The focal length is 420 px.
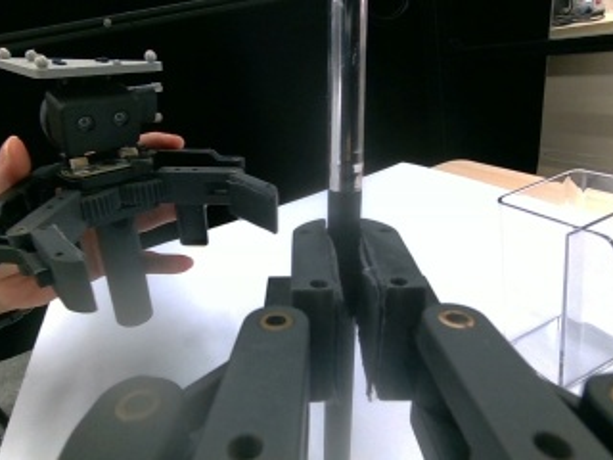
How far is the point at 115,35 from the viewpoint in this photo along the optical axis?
1.032 metres

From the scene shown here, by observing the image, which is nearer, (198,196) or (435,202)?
(198,196)

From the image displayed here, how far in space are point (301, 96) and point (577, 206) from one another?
3.727 ft

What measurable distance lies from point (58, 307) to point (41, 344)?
66mm

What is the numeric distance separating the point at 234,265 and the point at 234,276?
0.083 ft

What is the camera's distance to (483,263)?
0.344m

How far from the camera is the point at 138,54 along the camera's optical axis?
1062 millimetres

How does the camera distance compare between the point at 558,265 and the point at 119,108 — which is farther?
the point at 119,108

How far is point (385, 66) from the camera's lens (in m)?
1.398

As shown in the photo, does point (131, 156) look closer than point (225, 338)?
Yes

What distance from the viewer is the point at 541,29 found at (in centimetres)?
109.5

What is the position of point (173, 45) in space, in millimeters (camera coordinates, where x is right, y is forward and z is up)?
(-350, 1090, 487)

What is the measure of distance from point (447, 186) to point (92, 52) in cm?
94.8

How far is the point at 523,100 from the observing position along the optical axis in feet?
3.874

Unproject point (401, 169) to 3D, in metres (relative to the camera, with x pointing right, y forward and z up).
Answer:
(0.136, 0.597, 0.087)

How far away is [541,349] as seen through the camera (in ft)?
0.728

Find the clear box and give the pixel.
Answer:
[610,278]

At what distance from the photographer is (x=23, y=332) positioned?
4.481 ft
